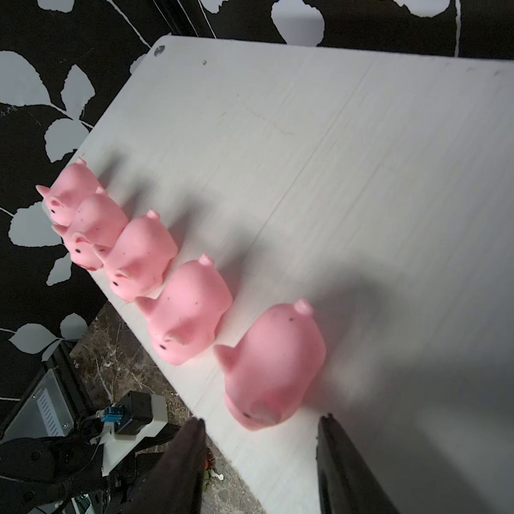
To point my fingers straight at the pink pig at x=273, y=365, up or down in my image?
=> up
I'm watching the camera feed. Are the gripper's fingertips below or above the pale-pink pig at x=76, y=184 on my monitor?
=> Below
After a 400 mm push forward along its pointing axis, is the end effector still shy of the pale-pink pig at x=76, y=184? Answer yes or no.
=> No
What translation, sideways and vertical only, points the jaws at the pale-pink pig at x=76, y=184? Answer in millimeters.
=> 136 left; 41 up
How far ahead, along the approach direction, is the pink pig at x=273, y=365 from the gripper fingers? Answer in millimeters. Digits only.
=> 11
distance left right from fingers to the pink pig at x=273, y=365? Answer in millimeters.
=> 5 right
